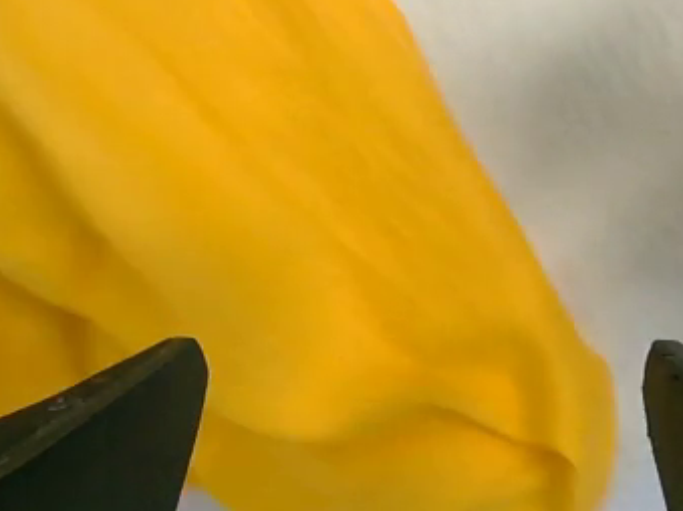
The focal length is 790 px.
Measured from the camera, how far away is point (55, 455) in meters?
0.101

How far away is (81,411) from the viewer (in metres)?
0.111

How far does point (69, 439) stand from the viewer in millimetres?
104

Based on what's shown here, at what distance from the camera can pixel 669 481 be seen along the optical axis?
126mm

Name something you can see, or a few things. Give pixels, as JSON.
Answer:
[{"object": "pillowcase", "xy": [204, 238]}]

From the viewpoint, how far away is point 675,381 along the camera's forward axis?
121 millimetres

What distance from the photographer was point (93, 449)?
11.0 cm
